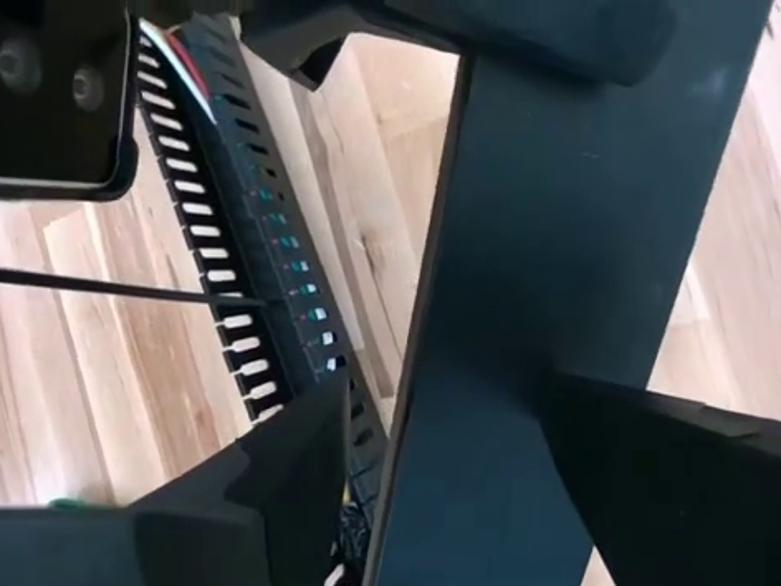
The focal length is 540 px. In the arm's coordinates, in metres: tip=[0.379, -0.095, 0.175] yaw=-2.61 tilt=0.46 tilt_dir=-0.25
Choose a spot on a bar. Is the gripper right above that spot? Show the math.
Bar: pixel (560, 249)
Where the gripper would land: (447, 392)
Error right in the picture ≈ 0.022 m
Error up in the picture ≈ 0.028 m
Picture right, in the arm's axes = (cos(yaw), sin(yaw)) = (cos(-2.61), sin(-2.61)) = (-0.862, -0.507)
Picture up, in the arm's axes = (-sin(yaw), cos(yaw)) = (0.507, -0.862)
Move = error right × picture right + error up × picture up = 0.022 × (-0.862, -0.507) + 0.028 × (0.507, -0.862) = (-0.005, -0.035) m
Target = tip + move = (0.379, -0.095) + (-0.005, -0.035) = (0.374, -0.130) m
Distance to move = √((-0.005)² + (-0.035)²) = 0.035 m
Lined up (within 0.02 m)? 0.035 ≥ 0.02, so no
